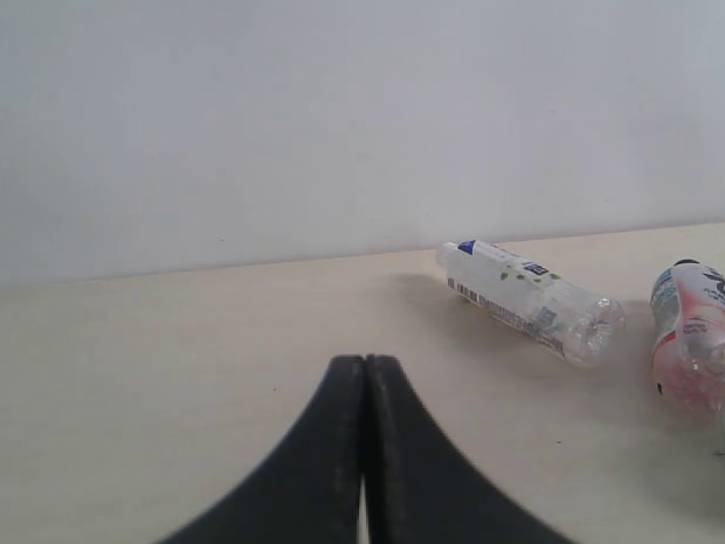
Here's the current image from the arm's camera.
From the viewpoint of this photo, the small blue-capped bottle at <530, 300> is 50.8 cm away.
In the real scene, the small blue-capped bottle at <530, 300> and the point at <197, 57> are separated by 40.3 cm, point to point.
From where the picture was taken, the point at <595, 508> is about 37.1 cm away.
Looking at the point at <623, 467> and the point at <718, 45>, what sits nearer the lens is the point at <623, 467>.
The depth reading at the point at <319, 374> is 49.8 cm.
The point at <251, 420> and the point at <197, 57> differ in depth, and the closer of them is the point at <251, 420>.
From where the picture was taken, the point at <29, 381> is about 50.1 cm away.
